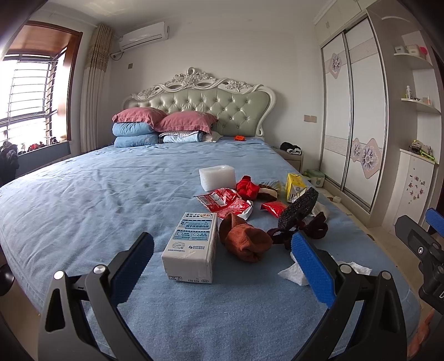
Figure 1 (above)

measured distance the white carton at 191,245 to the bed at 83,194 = 0.5 m
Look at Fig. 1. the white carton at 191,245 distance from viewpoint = 0.2 m
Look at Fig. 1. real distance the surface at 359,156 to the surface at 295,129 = 1.0 m
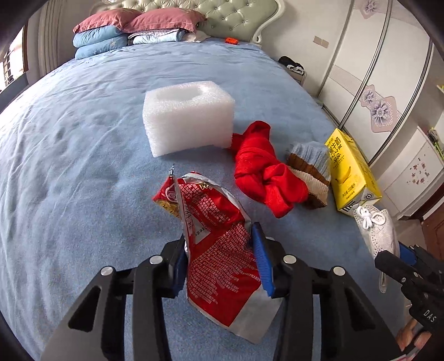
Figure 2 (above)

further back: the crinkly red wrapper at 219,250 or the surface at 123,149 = the surface at 123,149
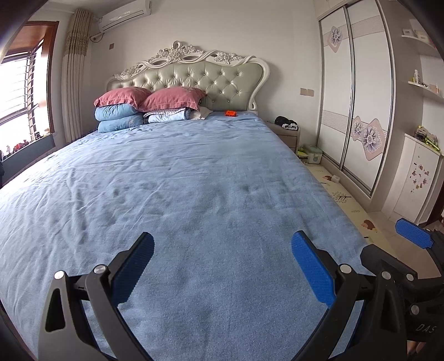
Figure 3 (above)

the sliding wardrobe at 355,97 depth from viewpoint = 1.1 m
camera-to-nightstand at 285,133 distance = 1.7 m
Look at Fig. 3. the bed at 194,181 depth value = 0.4 m
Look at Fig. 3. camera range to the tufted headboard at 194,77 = 1.7 m
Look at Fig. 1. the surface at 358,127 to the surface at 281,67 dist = 1.3 m
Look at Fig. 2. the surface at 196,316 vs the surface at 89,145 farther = the surface at 89,145
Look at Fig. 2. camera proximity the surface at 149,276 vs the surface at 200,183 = the surface at 149,276
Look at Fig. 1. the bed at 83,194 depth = 0.4 m
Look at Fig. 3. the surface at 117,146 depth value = 0.8 m
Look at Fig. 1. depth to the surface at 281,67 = 1.8 m
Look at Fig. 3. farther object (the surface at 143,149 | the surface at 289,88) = the surface at 289,88
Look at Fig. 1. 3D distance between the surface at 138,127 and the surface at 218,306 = 1.9 m
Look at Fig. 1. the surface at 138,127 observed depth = 1.6 m
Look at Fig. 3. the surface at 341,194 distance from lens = 1.3 m
